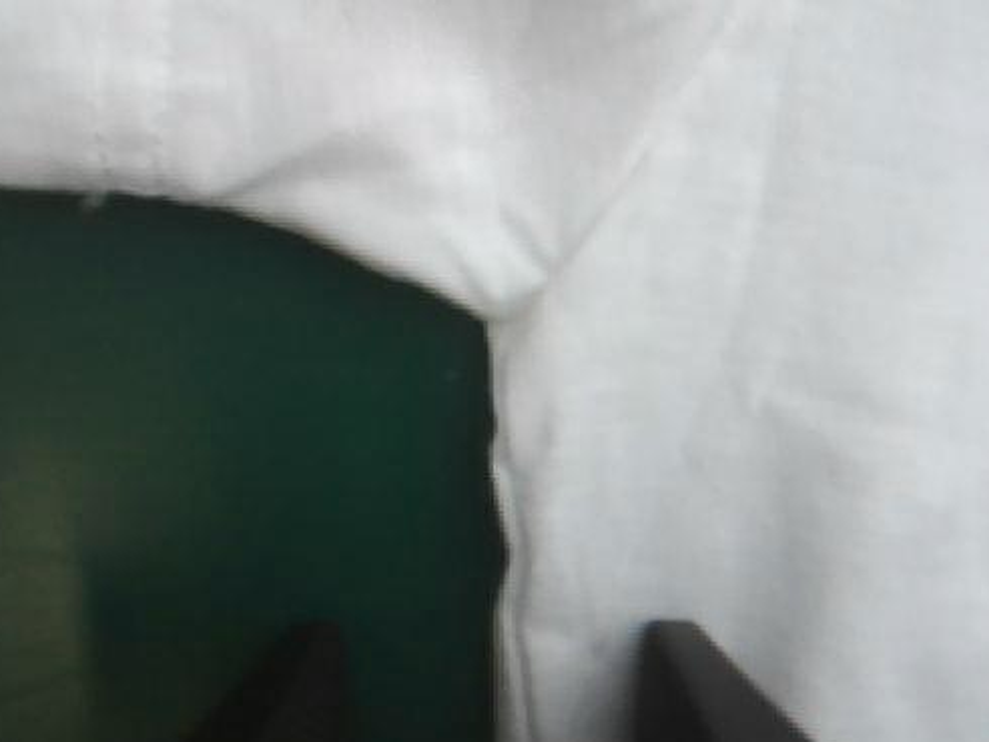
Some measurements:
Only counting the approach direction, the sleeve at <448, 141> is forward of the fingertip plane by 12 mm.
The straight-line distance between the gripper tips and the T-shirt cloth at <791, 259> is 62 mm.
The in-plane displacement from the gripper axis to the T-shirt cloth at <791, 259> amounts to 34 mm right and 49 mm up.
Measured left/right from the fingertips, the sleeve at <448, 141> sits 6 mm left.
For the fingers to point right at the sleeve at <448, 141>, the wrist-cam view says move up.
